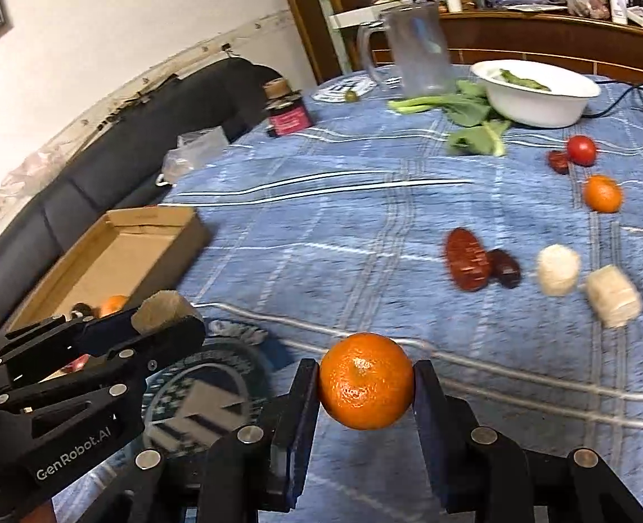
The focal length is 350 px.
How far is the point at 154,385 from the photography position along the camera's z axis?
0.226 m

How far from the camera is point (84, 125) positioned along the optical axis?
1.031 m

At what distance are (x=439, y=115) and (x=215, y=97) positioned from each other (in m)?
1.042

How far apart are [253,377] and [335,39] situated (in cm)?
157.4

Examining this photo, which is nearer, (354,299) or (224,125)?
(354,299)

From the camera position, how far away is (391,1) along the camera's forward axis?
0.925 m

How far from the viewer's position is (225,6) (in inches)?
48.00

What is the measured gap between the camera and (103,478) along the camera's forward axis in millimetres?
141

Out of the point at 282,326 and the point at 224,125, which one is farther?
the point at 224,125

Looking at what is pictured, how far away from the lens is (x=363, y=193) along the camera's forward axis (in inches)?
11.30

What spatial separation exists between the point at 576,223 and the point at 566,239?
0.013 m

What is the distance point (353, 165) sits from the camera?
1.058 feet

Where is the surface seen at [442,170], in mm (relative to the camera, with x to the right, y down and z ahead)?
(102, -79, 276)

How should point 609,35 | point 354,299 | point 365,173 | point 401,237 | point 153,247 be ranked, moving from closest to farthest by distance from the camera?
point 354,299 → point 401,237 → point 365,173 → point 153,247 → point 609,35

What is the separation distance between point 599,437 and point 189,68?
5.255 feet

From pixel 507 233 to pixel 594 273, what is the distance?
0.243 feet

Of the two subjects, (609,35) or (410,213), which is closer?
(410,213)

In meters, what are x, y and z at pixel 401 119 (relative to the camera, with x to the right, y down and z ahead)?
(0.100, -0.186, 0.415)

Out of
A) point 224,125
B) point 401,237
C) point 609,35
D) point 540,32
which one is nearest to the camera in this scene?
point 401,237

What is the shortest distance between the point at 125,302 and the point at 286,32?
1665mm

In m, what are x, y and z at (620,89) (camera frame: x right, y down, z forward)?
(0.436, -0.272, 0.322)

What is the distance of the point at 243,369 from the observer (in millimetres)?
211

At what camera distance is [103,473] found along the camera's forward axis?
0.464 ft
